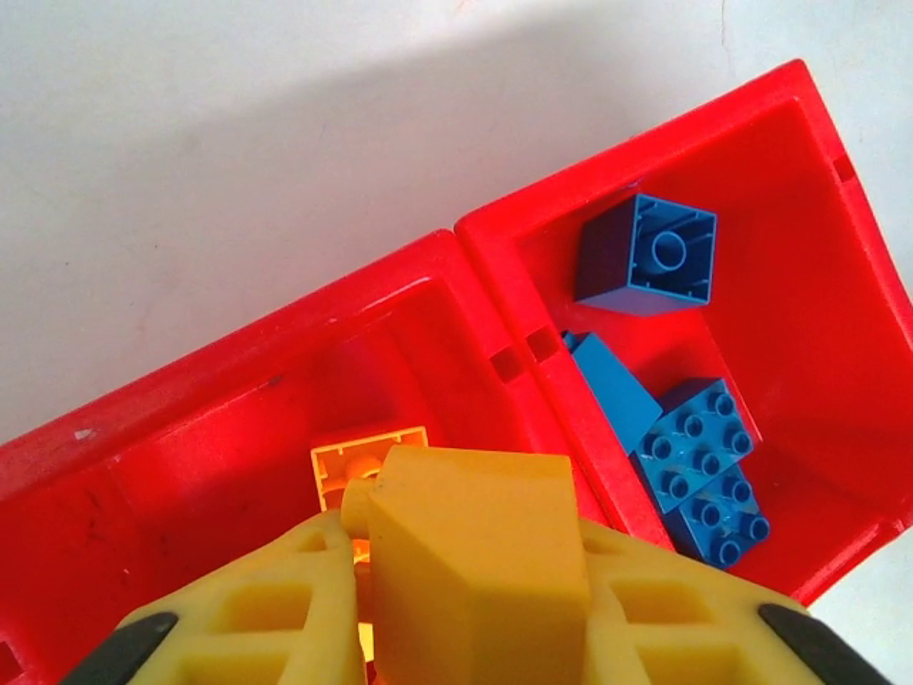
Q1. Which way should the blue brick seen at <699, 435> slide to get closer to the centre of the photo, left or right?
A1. left

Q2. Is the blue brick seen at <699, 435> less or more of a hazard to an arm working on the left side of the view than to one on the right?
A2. less

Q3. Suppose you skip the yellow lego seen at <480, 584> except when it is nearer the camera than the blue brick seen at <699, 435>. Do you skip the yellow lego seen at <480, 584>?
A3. no

